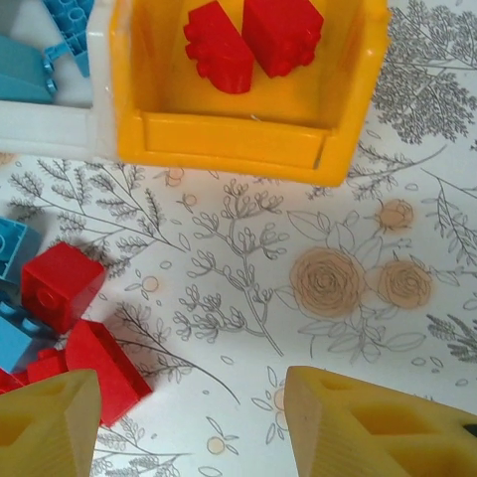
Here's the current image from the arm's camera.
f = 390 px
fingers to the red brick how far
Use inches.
approx. 3.8 inches

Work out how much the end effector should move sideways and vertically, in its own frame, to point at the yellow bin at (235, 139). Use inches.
0.9 inches to the right / 1.3 inches up

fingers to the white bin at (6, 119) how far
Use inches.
approx. 7.3 inches

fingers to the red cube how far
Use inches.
approx. 4.8 inches

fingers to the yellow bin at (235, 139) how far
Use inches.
approx. 5.3 inches

